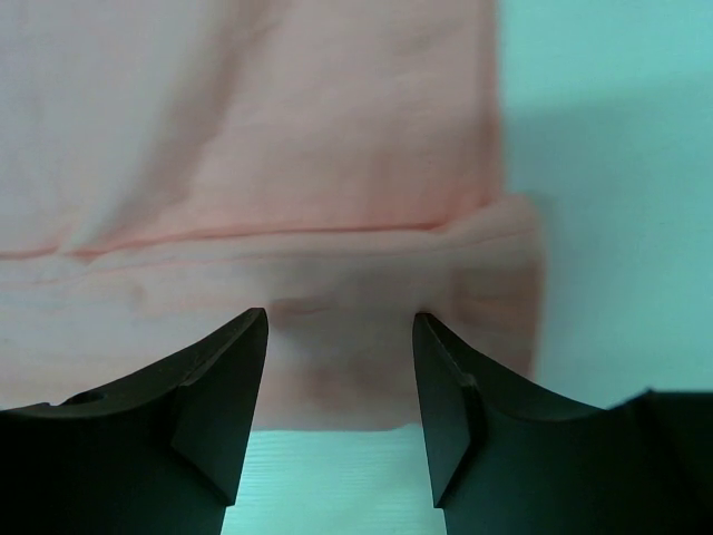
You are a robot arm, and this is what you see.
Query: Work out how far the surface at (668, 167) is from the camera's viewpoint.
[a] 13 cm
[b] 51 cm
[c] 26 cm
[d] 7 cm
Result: a
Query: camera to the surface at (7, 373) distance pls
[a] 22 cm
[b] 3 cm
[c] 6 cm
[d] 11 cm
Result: a
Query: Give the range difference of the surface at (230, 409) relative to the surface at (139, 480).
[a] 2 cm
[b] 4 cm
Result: b
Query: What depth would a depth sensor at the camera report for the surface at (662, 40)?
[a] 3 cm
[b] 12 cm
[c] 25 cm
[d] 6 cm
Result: b
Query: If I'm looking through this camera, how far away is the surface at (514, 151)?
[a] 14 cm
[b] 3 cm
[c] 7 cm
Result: a
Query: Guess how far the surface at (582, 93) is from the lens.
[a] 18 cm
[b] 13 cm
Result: b
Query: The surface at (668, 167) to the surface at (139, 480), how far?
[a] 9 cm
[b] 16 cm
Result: b
